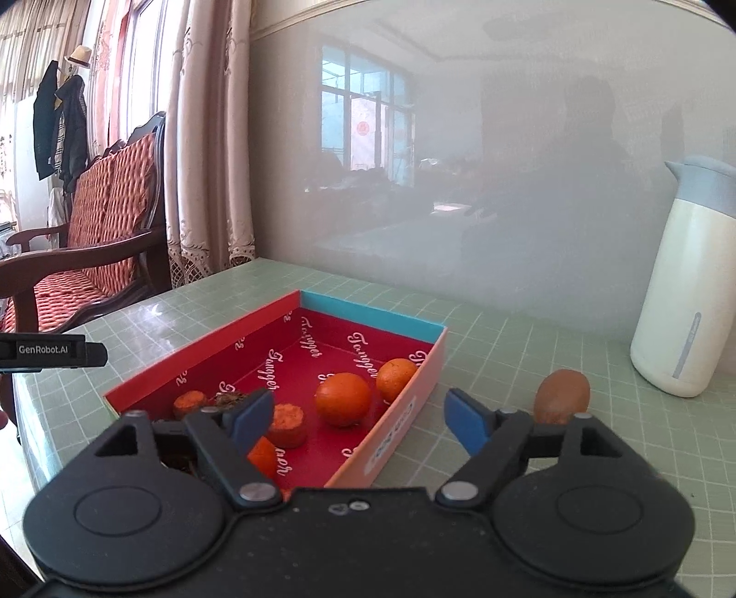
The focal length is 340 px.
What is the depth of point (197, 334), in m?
0.38
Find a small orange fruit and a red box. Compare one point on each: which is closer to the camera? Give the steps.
Small orange fruit: at (394, 374), depth ≈ 25.9 cm
Red box: at (284, 347), depth ≈ 35.2 cm
Compare the depths: 25.9 < 35.2
Answer: small orange fruit
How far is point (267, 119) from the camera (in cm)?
61.7
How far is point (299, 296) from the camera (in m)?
0.36
